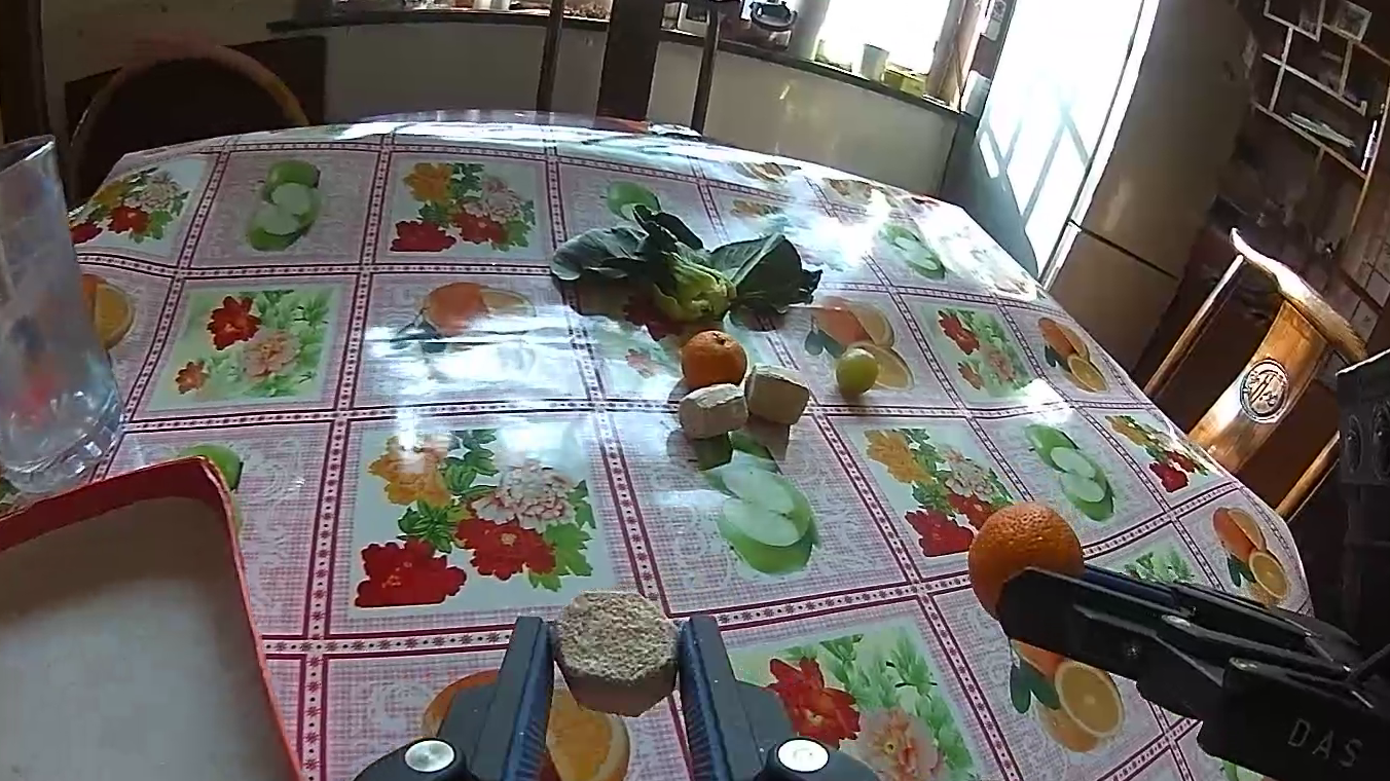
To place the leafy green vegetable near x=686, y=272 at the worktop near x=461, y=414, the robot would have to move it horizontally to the left in the image.
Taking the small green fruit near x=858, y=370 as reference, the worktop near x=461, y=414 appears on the left side in the photo.
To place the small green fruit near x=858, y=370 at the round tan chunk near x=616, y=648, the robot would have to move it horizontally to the left in the image.
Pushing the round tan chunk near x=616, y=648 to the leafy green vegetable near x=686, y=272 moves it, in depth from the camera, farther
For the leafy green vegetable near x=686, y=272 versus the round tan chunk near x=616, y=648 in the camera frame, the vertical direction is up.
